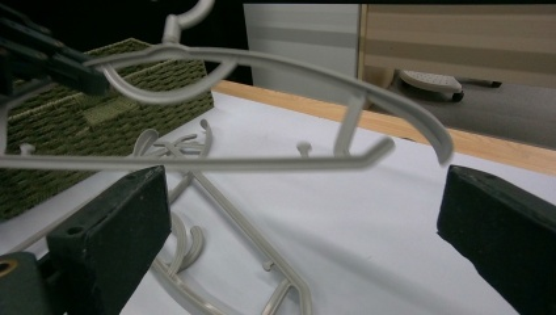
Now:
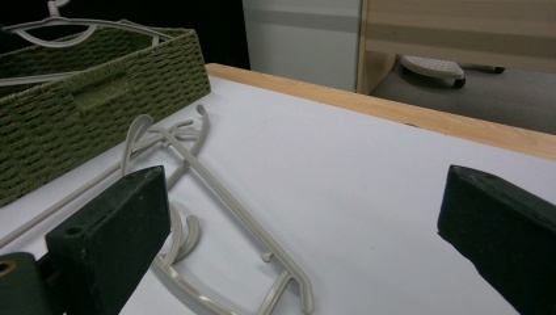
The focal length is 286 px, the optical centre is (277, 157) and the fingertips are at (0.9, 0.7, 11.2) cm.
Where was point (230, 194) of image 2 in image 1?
[232, 206]
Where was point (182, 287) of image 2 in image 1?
[187, 295]
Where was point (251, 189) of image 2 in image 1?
[252, 201]
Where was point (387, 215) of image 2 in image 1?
[385, 224]
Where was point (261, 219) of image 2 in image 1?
[262, 230]
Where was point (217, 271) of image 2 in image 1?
[220, 279]
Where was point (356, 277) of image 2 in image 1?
[353, 285]
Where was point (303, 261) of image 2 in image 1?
[302, 270]
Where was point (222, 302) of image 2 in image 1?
[225, 310]
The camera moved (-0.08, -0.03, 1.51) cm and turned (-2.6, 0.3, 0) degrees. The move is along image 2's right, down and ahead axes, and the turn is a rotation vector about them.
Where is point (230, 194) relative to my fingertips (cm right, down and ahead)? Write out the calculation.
In image 1: (232, 206)
Lens distortion: small
Without the rotation = (232, 206) rotated by (2.6, -0.3, 0) degrees = (231, 193)
Disparity in x = 231 - 230 = 1 px, too small to triangulate
Depth ~ 33.1 cm
Right of the camera = (x - centre x) * depth / focal length = (230 - 277) * 33.1 / 286 = -5.4 cm
Down from the camera = (y - centre y) * depth / focal length = (194 - 157) * 33.1 / 286 = 4.3 cm
From the fingertips = (right, down, depth) - fingertips = (-5.4, 4.3, 33.1) - (0.9, 0.7, 11.2) = (-6.3, 3.6, 21.9) cm
Between the fingers? no
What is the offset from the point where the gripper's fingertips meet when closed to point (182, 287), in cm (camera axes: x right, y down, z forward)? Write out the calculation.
In image 1: (187, 295)
Lens distortion: small
Without the rotation = (187, 295) rotated by (2.6, -0.3, 0) degrees = (187, 280)
Disparity in y = 280 - 287 = -7 px, too small to triangulate
Depth ~ 25.7 cm
Right of the camera = (x - centre x) * depth / focal length = (182 - 277) * 25.7 / 286 = -8.5 cm
Down from the camera = (y - centre y) * depth / focal length = (287 - 157) * 25.7 / 286 = 11.7 cm
From the fingertips = (right, down, depth) - fingertips = (-8.5, 11.7, 25.7) - (0.9, 0.7, 11.2) = (-9.4, 11.0, 14.5) cm
Between the fingers? no
